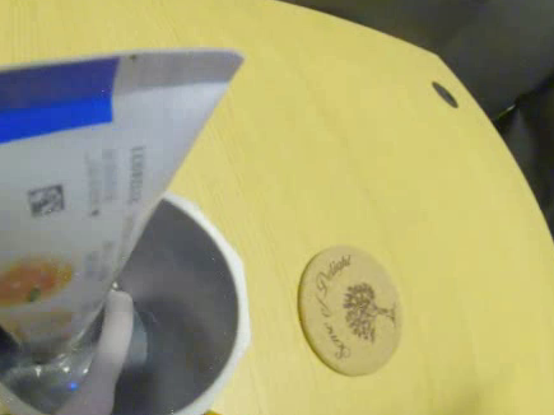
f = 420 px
Between point x=275, y=120 and point x=310, y=349, which is at greater depth?
point x=275, y=120
Would point x=327, y=102 be more than 200 millimetres from the camera in this shot? (yes/no)
yes
Checking: how far is point x=214, y=406 from my camera right now?
roughly 193 millimetres
please estimate depth for point x=313, y=99
roughly 399 millimetres
Find the distance between point x=284, y=85 and the camera.
roughly 388 millimetres
How far is point x=400, y=59 from me, looking through this camera?
roughly 616 millimetres
how far is point x=400, y=59 from point x=310, y=349 in real life
roughly 557 millimetres
